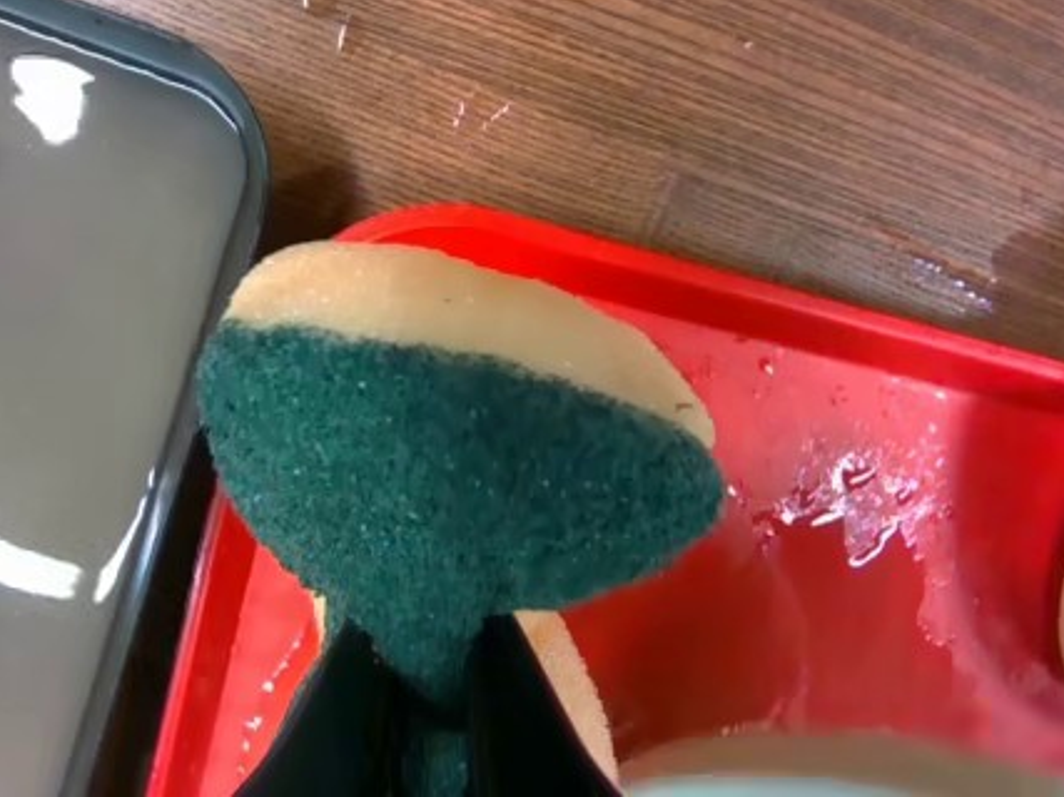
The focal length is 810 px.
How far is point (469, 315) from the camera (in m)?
0.092
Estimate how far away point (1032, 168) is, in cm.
21.1
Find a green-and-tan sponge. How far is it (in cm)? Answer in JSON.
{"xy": [459, 427], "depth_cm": 8.6}
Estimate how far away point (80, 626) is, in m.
0.210
